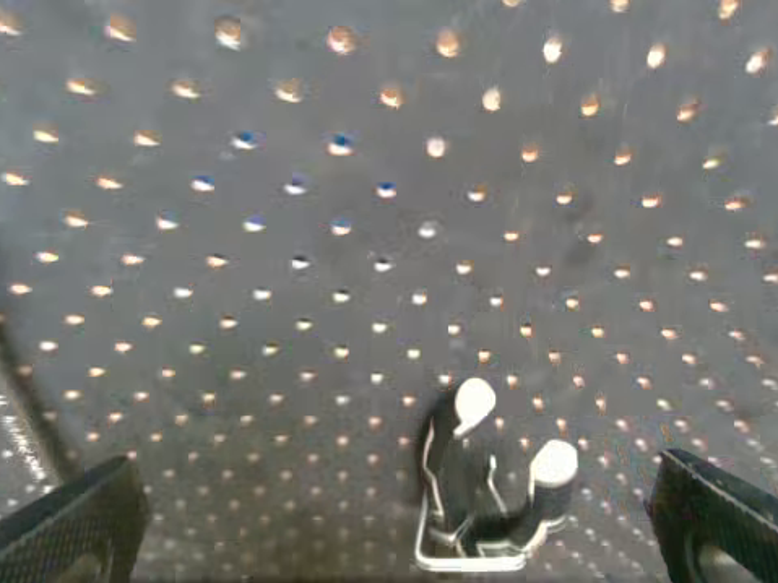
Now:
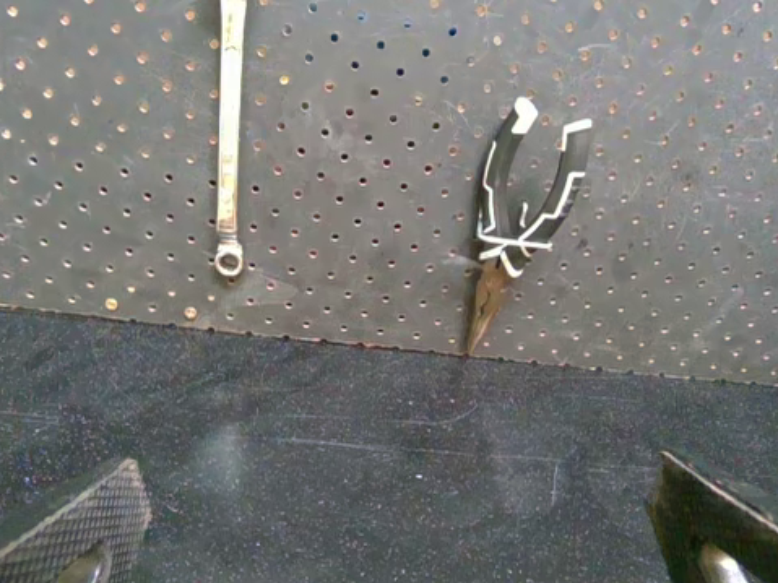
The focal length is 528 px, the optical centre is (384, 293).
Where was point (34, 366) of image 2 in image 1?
out of view
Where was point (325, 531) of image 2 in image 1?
out of view
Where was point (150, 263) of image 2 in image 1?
hidden
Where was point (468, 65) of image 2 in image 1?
[377, 331]
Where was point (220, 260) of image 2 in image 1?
hidden
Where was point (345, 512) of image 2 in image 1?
out of view
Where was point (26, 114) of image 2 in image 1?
out of view
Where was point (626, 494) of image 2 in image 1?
out of view
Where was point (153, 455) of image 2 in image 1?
out of view
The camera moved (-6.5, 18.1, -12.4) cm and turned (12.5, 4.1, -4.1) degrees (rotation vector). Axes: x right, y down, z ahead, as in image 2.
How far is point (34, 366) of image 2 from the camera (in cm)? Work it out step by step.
In image 1: out of view, so can't triangulate
Depth by eye ~ 31.0 cm
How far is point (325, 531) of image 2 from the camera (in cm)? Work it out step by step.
In image 1: out of view, so can't triangulate
Depth by eye ~ 24.9 cm
